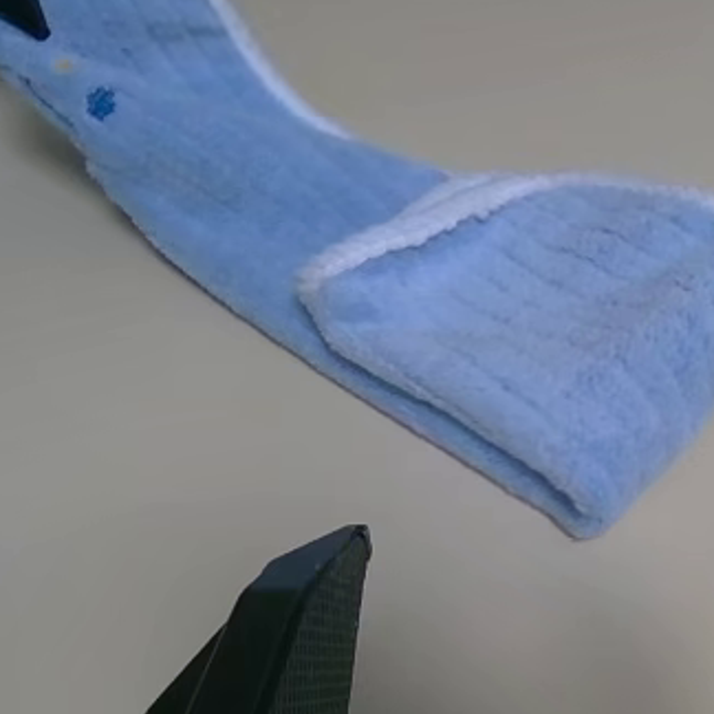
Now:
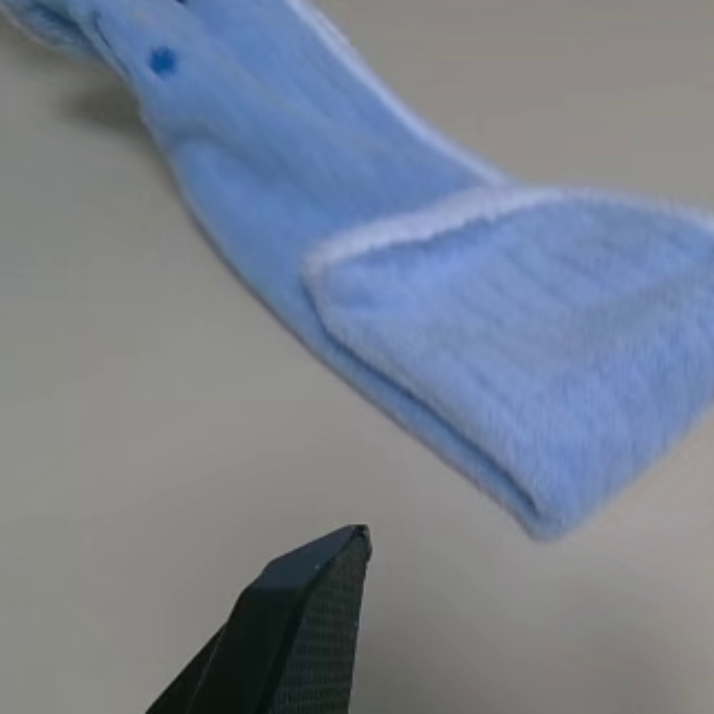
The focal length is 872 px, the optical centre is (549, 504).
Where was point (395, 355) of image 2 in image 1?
[409, 366]
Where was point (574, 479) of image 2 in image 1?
[611, 475]
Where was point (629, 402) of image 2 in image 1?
[656, 391]
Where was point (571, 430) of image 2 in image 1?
[604, 426]
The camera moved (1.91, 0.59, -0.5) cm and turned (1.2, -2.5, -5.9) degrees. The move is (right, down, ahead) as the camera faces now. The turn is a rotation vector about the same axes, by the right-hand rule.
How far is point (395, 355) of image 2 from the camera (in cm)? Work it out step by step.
In image 1: (409, 366)
Lens distortion: small
Without the rotation = (409, 366) rotated by (-1.2, 2.5, 5.9) degrees = (462, 374)
Disparity in x = 462 - 395 = 67 px
Pixels from centre = 462 - 549 = -87 px
Depth = (focal length · move right - pixels from centre · move ahead) / disparity = (872 · 1.91 - (-87) · (-0.5)) / 67 = (1665.52 - 43.5) / 67 = 1622.02 / 67 = 24.2 cm
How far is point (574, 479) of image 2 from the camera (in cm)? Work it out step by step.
In image 1: (611, 475)
Lens distortion: small
Without the rotation = (611, 475) rotated by (-1.2, 2.5, 5.9) degrees = (651, 502)
Disparity in x = 651 - 574 = 77 px
Pixels from centre = 651 - 549 = 102 px
Depth = (focal length · move right - pixels from centre · move ahead) / disparity = (872 · 1.91 - 102 · (-0.5)) / 77 = (1665.52 - (-51)) / 77 = 1716.52 / 77 = 22.3 cm
